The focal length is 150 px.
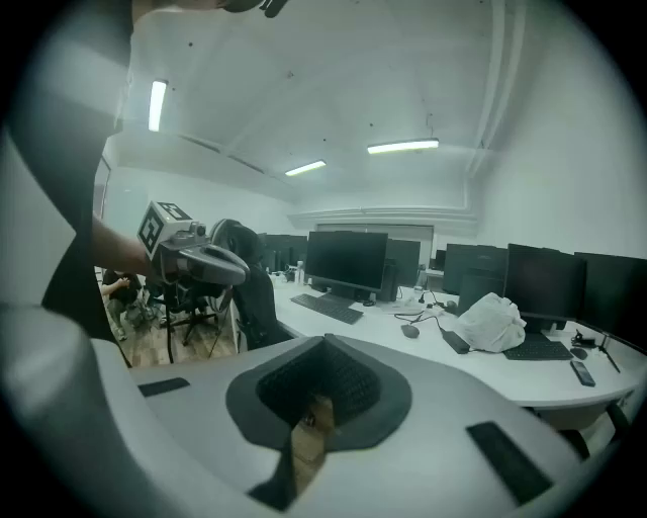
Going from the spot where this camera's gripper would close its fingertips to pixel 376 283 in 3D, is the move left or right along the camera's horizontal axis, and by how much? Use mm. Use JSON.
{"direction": "right", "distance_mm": 292}

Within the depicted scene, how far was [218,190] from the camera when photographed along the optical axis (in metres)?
3.062

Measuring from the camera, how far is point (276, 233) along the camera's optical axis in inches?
179.06

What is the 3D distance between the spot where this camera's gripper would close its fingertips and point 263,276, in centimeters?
50.8

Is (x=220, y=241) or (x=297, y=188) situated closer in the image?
(x=220, y=241)

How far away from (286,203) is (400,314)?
4.933 m

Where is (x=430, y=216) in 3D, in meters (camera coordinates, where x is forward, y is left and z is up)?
(3.123, -2.495, 1.041)

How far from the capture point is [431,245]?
10.950 ft

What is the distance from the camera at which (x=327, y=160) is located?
362.8cm

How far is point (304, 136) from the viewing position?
2.810m

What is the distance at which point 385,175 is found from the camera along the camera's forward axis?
3.411 meters

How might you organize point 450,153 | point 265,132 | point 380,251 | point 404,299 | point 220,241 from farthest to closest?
point 265,132, point 450,153, point 404,299, point 380,251, point 220,241

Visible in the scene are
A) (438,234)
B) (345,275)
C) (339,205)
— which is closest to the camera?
(345,275)

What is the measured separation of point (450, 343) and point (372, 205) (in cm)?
370.7

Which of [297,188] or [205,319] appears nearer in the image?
[205,319]

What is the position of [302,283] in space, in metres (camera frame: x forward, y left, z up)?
(1.282, 0.187, -0.203)

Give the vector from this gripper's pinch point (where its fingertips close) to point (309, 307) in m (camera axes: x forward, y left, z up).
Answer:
(0.693, 0.073, -0.201)

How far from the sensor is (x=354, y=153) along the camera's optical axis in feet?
10.538

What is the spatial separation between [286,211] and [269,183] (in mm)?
1057

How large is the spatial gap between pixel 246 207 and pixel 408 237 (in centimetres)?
435.3

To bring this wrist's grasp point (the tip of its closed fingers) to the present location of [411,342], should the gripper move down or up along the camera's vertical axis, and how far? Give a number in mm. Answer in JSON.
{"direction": "down", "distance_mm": 273}

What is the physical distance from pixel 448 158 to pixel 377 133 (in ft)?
5.362

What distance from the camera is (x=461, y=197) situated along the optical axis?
2416 millimetres

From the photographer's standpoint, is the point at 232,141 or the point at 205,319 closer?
the point at 205,319

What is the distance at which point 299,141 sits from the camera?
2.984 meters

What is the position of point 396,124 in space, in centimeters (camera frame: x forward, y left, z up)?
(207.3, -130.5, 244.6)

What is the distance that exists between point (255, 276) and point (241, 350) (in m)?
0.530
